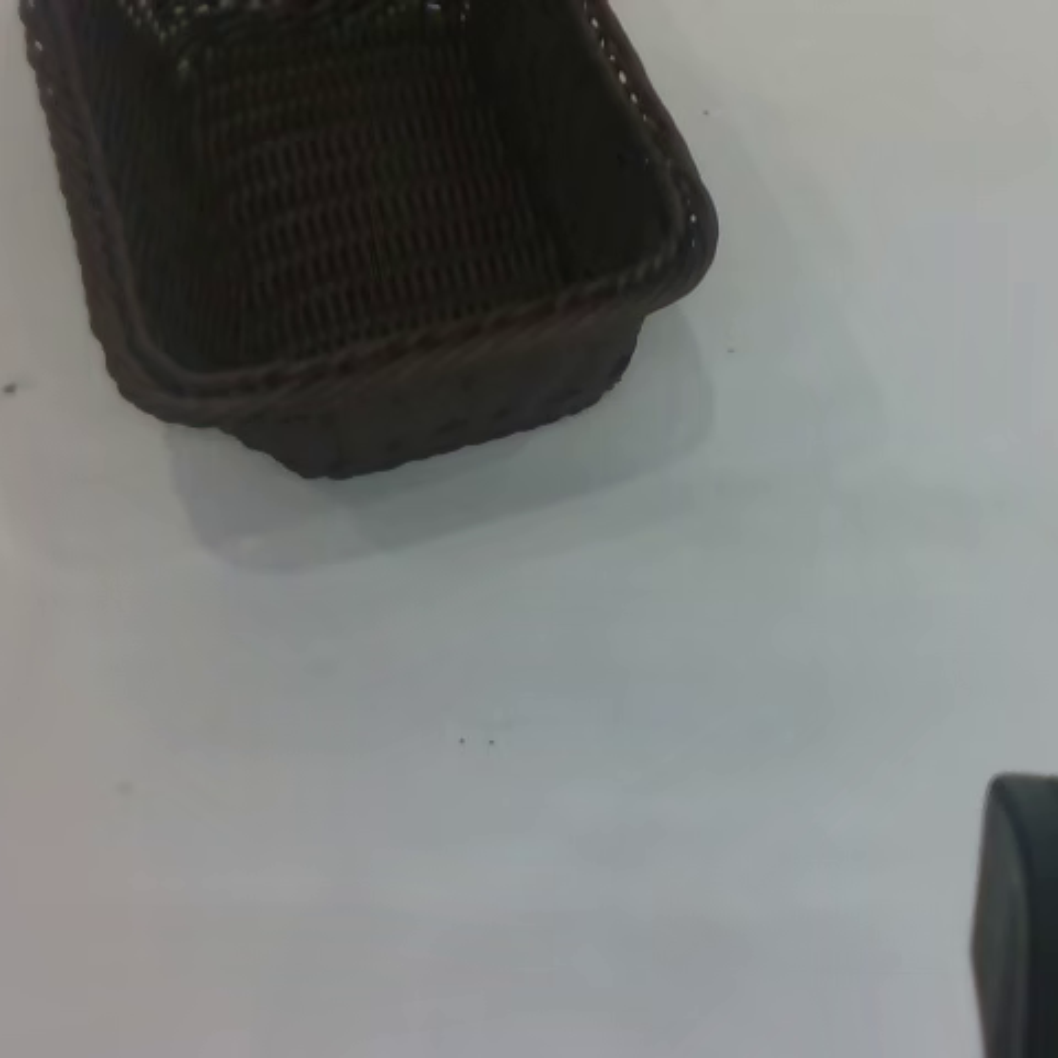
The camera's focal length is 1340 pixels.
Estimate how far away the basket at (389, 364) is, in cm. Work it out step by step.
Physical size: about 20.4 cm
Edge pixels: (73, 239), (717, 239)
Size in the image = 717 - 73 = 644 px
Depth = focal length * physical size / size in the image = 1340 * 20.4 / 644 = 42.4 cm
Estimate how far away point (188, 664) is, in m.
0.47
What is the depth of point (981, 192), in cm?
60.6
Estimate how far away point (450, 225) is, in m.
0.56
